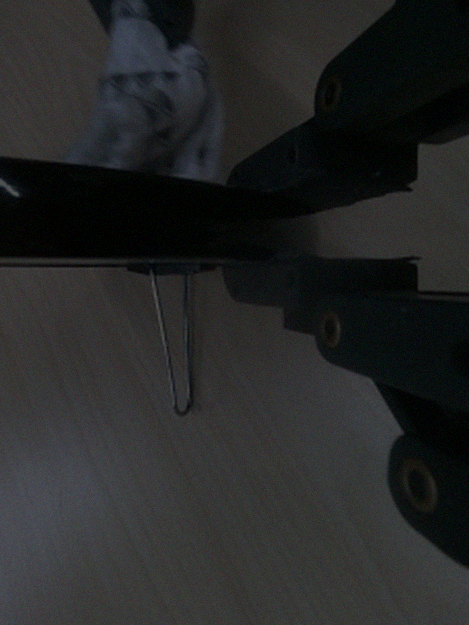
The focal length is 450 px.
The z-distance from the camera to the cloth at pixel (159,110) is 17 cm.
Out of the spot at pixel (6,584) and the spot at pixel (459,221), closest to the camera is the spot at pixel (459,221).
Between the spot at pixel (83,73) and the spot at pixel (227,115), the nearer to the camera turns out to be the spot at pixel (227,115).
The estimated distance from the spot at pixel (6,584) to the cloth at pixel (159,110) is 29 cm.
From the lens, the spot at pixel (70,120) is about 31 cm away.
